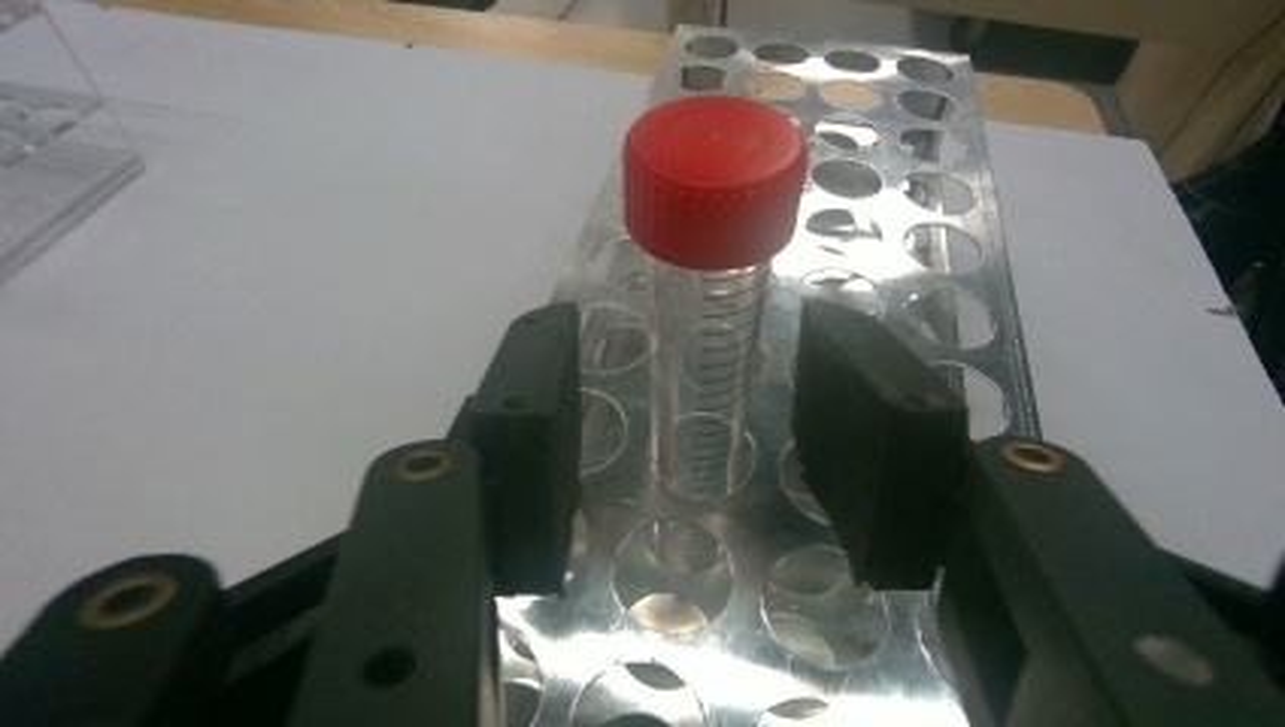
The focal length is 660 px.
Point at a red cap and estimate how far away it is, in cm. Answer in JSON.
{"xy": [716, 152], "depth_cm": 7.2}
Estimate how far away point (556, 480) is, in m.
0.08
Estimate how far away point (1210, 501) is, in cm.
20.2
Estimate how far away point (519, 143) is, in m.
0.32
